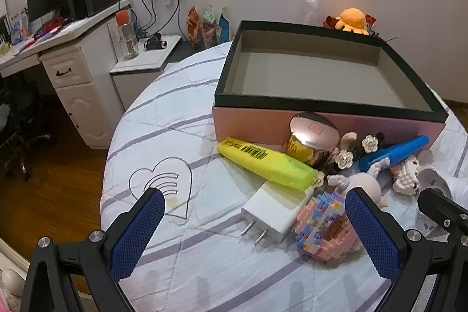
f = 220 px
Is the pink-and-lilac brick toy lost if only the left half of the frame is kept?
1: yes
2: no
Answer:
1
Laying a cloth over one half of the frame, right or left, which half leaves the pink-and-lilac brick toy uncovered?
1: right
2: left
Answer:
2
